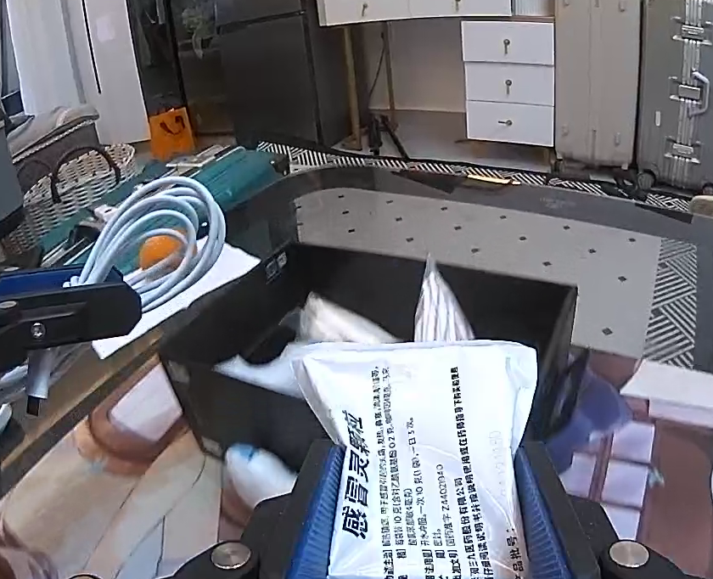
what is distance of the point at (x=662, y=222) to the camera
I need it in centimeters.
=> Estimated at 46.1 centimeters.
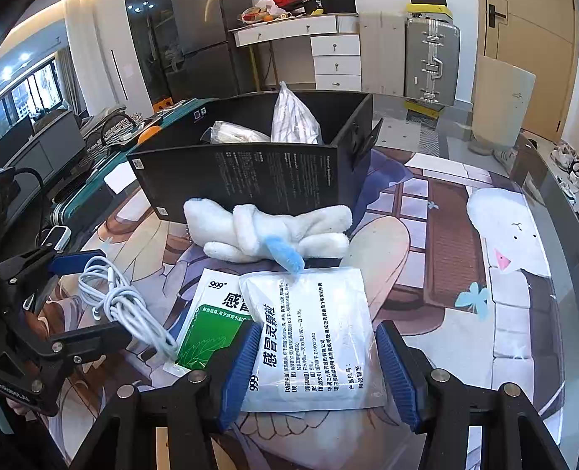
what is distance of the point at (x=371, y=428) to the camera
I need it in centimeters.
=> Estimated at 8.6 centimeters.
